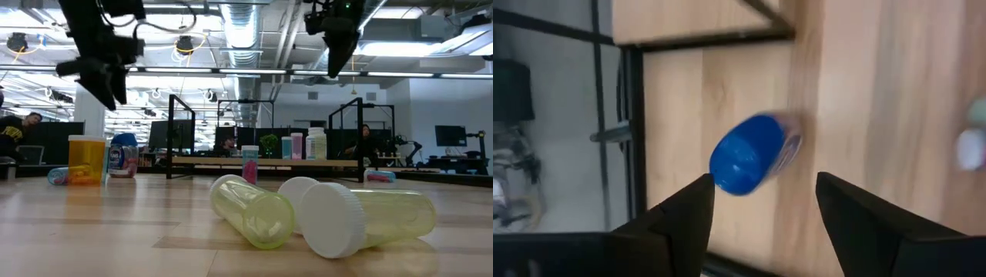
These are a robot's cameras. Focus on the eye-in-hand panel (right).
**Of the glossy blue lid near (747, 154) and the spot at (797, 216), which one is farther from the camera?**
The spot at (797, 216).

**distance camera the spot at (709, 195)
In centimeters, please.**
~9.2 centimeters.

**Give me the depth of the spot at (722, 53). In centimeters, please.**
~26.7 centimeters.

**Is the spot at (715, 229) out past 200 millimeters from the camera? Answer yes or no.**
Yes.

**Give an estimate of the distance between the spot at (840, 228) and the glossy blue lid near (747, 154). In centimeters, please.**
~8.7 centimeters.

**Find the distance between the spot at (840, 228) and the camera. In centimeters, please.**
~8.5 centimeters.

